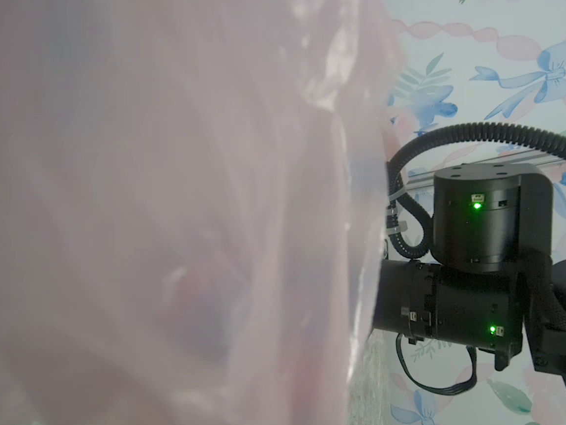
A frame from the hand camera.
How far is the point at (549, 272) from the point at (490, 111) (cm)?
58.6 cm
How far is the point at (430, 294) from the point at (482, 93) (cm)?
55.5 cm
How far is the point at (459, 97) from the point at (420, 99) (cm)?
7.6 cm
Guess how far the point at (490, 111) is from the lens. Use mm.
664 mm
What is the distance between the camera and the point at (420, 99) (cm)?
65.7 cm
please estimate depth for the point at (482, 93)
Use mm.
625 mm
